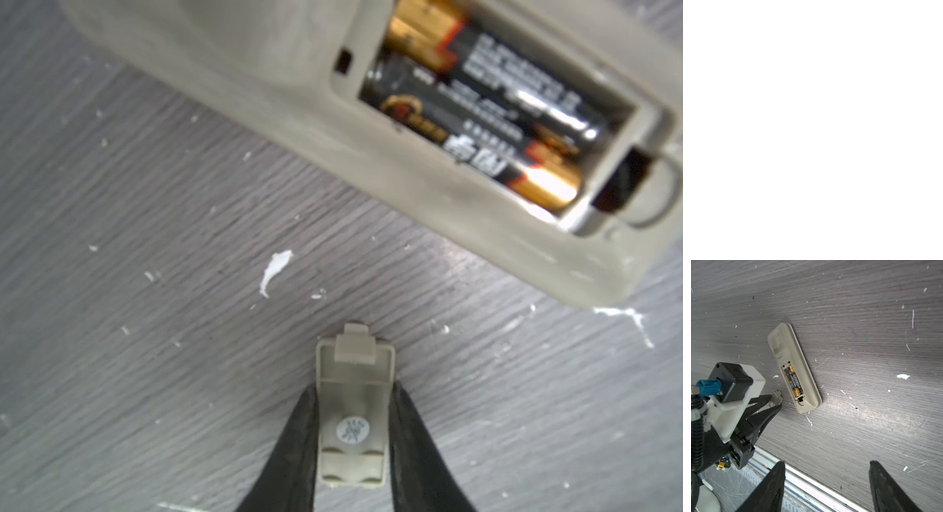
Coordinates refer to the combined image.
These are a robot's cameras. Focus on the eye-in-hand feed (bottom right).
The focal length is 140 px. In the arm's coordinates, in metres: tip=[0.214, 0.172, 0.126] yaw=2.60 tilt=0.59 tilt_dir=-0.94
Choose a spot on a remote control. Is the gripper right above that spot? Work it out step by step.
Remote control: pixel (784, 347)
Spot straight below the gripper: (871, 408)
Error right in the image: about -0.129 m
Error up in the image: about 0.074 m
Image right, in the arm's axes = (cos(yaw), sin(yaw)) = (cos(2.60), sin(2.60)) = (-0.857, 0.516)
Image up, in the arm's axes = (-sin(yaw), cos(yaw)) = (-0.516, -0.857)
Move = error right * image right + error up * image up = -0.129 * (-0.857, 0.516) + 0.074 * (-0.516, -0.857) = (0.072, -0.130) m
Target = tip + move = (0.214, 0.172) + (0.072, -0.130) = (0.286, 0.042) m
Distance to move = sqrt(0.072^2 + (-0.130)^2) = 0.149 m
Lined up (within 0.02 m)? 0.149 >= 0.02, so no
